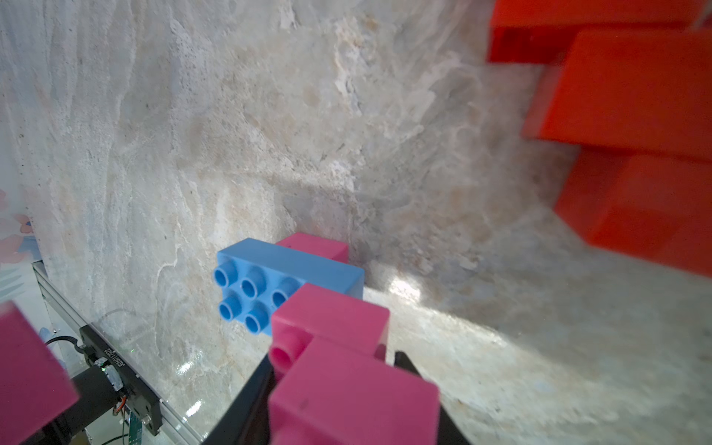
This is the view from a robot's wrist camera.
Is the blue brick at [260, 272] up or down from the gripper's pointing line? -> up
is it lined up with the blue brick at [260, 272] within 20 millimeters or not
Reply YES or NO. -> NO
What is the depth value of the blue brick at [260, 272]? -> ~102 millimeters
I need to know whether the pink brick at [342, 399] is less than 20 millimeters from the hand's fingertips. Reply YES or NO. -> NO
